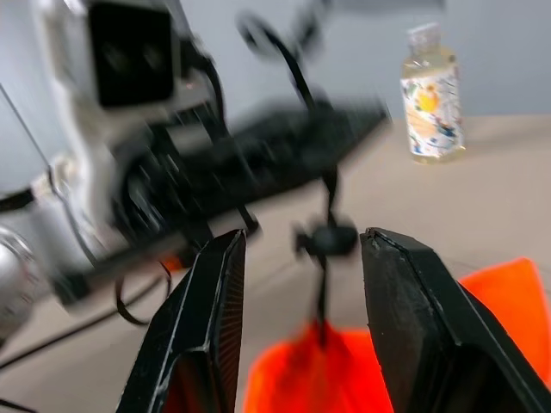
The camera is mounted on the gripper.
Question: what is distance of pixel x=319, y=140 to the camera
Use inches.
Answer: 4.1 in.

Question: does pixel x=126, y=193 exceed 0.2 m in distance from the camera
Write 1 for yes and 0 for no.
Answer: 0

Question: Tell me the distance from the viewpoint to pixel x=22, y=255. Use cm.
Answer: 18.8 cm.

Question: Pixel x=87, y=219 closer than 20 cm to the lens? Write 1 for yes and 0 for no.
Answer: 1

